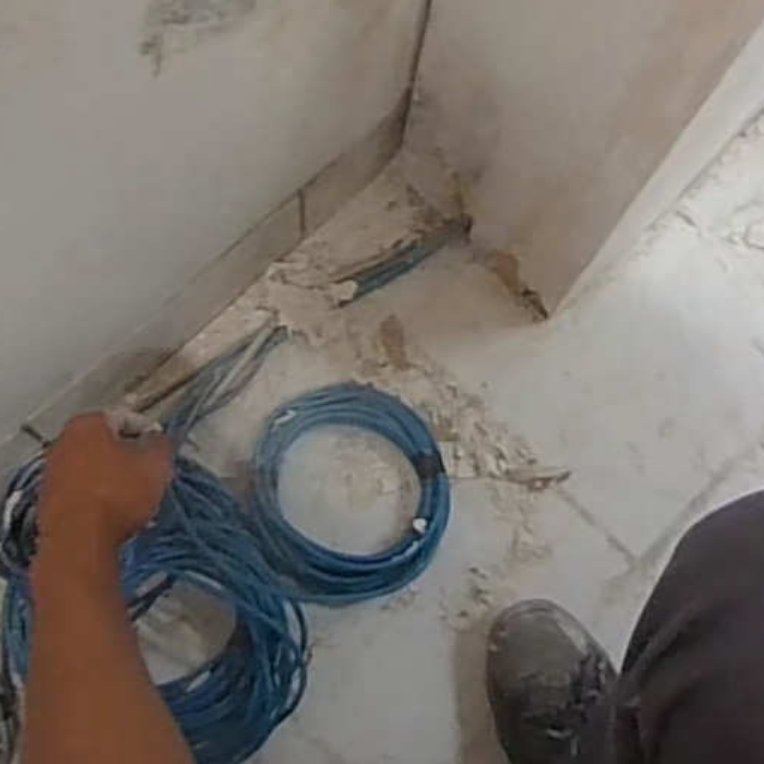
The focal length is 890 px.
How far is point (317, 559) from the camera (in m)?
0.751
